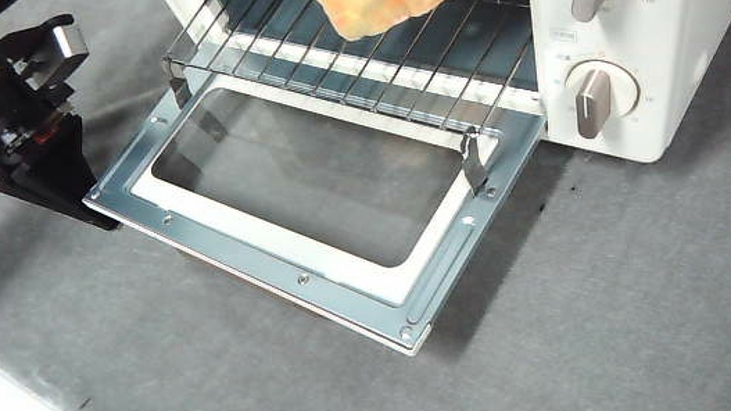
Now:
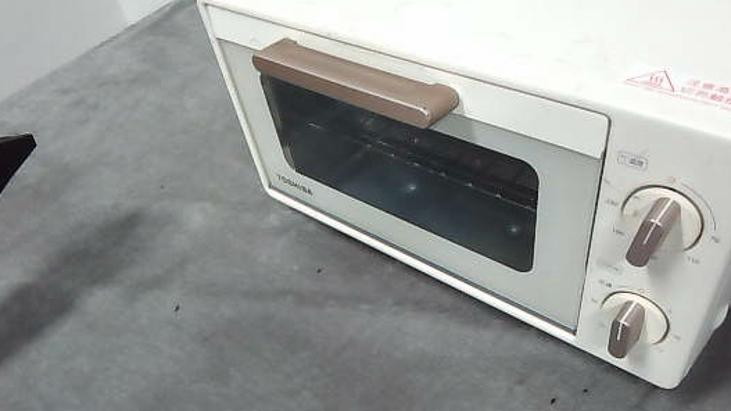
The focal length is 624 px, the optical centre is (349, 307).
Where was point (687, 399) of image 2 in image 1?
[683, 170]
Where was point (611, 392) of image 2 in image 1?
[603, 184]
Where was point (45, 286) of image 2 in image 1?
[11, 222]
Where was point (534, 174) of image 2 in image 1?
out of view
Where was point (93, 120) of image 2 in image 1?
hidden
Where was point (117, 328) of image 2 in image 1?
[91, 245]
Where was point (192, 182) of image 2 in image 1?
[128, 76]
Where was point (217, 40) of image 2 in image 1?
out of view
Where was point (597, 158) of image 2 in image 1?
out of view
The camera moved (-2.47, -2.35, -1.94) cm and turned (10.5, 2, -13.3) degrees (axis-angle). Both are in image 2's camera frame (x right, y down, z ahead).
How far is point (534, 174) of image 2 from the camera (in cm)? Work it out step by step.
Same point in image 1: out of view, so can't triangulate
Depth ≈ 32.6 cm
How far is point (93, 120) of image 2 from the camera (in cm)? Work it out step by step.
Same point in image 1: hidden, so can't triangulate
Depth ≈ 73.1 cm
